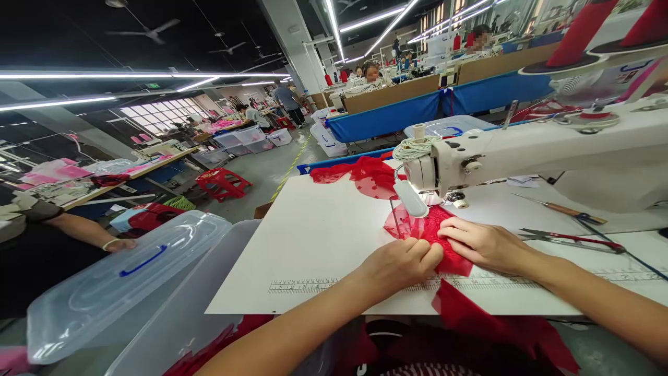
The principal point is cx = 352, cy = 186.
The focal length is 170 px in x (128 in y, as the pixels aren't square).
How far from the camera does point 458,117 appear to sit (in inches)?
43.83

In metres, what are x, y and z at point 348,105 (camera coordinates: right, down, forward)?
(-0.030, -0.888, 1.376)

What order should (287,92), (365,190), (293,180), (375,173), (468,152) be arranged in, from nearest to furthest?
(468,152) → (365,190) → (375,173) → (293,180) → (287,92)

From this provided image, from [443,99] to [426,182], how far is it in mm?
1787

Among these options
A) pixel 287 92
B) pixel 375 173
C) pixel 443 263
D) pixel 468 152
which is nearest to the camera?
pixel 468 152

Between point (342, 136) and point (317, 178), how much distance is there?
3.919 ft

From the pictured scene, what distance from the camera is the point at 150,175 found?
2.470 metres

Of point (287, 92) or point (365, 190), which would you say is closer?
point (365, 190)

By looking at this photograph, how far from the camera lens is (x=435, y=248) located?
254 millimetres

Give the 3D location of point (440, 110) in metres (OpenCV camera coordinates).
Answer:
(0.865, -0.996, 1.632)

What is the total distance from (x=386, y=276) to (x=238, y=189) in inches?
98.40

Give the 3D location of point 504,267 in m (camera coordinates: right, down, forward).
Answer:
(0.214, 0.151, 0.234)

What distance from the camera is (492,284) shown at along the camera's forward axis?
0.797 feet

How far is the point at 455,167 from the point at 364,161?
42.5cm

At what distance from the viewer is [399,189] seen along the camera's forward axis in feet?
0.859

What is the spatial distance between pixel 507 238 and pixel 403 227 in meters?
0.160

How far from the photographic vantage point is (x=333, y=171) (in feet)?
2.091

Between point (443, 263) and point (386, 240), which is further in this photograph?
point (386, 240)

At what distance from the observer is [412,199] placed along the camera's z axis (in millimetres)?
234

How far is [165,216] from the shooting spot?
2.044m

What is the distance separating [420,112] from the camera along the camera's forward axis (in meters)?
1.575

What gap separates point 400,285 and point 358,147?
2.135 meters
